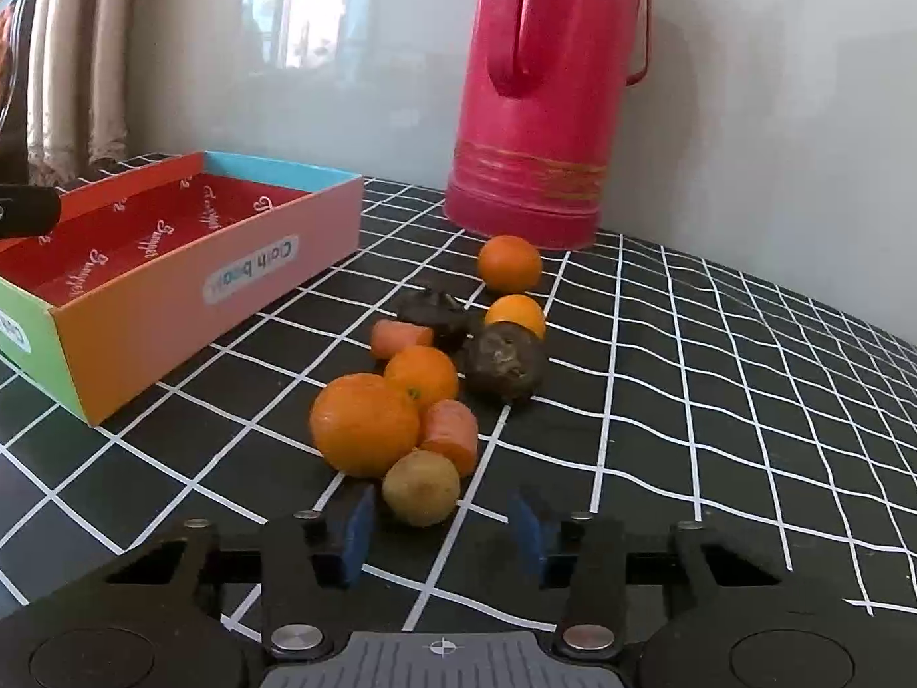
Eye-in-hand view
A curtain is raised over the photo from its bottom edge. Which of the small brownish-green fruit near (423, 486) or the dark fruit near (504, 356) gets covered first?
the small brownish-green fruit
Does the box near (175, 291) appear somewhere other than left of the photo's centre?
no
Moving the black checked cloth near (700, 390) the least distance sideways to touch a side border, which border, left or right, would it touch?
right
